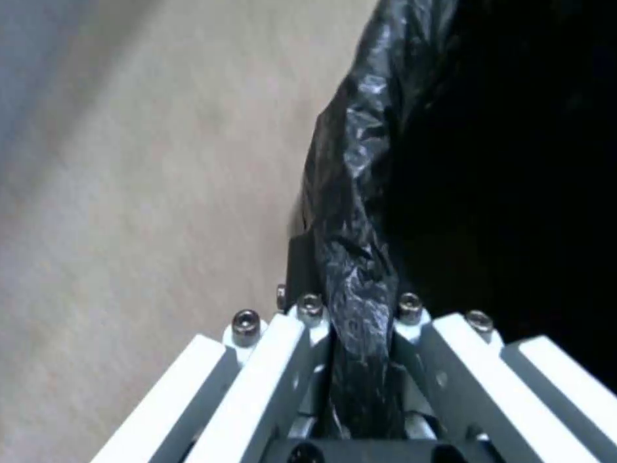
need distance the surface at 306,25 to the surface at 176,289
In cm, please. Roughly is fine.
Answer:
37
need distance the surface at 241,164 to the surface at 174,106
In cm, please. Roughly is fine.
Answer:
12
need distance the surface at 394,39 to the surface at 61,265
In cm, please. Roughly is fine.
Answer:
40
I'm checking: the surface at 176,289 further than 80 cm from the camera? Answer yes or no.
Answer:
no
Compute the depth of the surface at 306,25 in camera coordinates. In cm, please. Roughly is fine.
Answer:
51
